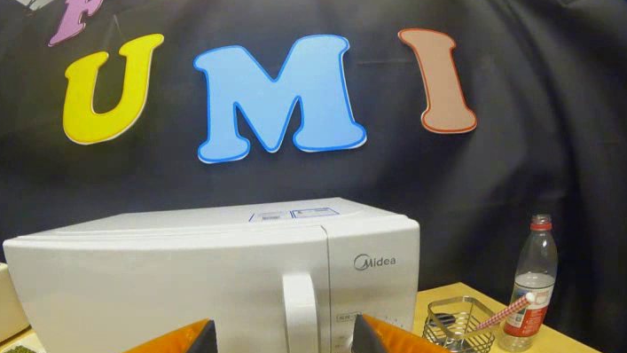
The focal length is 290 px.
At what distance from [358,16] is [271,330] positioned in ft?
2.392

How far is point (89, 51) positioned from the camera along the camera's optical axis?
0.557 m

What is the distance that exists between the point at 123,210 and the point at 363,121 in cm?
54.1

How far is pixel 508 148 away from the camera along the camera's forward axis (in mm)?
567

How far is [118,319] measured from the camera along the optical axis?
16.6cm

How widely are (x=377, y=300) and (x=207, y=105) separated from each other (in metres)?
0.528

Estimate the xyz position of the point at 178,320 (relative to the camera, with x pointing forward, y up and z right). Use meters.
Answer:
(0.173, -0.121, -0.099)

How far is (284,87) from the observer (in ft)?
1.871

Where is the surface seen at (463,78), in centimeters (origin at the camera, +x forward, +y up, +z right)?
(59.1, 27.4, 35.8)

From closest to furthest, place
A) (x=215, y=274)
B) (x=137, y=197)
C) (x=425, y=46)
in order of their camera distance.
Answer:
(x=215, y=274) < (x=137, y=197) < (x=425, y=46)

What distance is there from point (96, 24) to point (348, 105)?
2.644 feet

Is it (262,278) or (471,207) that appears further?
(471,207)

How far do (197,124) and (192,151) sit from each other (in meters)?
0.065

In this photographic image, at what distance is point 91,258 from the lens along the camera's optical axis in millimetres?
166

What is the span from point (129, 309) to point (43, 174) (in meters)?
0.649

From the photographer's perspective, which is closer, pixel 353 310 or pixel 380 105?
pixel 353 310

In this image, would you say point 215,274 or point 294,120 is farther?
point 294,120

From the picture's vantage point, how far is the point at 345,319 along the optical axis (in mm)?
189

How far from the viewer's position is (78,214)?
1.654ft

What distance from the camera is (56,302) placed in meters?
0.156

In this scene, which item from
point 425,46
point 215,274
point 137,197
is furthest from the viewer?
point 425,46

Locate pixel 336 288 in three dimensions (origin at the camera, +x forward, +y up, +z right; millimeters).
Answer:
(189, -89, 18)

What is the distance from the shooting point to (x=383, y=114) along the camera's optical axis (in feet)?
1.874
